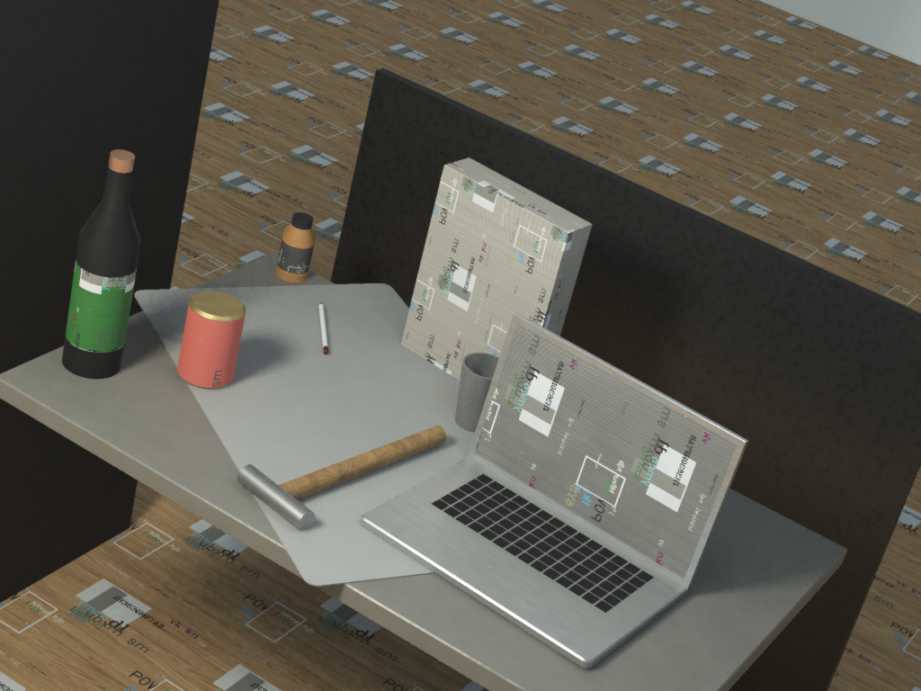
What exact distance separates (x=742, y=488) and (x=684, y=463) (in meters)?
0.537

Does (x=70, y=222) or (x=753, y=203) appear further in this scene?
(x=753, y=203)

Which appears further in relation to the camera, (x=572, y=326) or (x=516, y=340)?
(x=572, y=326)

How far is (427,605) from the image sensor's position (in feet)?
6.991

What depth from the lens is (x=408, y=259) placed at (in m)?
2.927

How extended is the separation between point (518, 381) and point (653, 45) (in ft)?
12.735

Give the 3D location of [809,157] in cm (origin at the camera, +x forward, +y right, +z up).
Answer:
(547.4, 103.0, 55.5)

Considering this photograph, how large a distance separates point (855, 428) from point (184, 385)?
3.066ft

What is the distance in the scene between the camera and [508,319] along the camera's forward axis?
2504mm

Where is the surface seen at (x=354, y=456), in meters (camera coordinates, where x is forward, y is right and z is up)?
(2.318, -0.132, -0.139)

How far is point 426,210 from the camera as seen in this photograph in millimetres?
2879

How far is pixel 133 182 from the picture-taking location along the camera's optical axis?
274.0 centimetres

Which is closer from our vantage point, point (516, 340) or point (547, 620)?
point (547, 620)

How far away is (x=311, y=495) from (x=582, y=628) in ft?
1.231

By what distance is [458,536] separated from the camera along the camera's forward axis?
2238 mm

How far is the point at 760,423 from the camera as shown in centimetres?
268.4

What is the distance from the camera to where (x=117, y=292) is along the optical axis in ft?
7.645
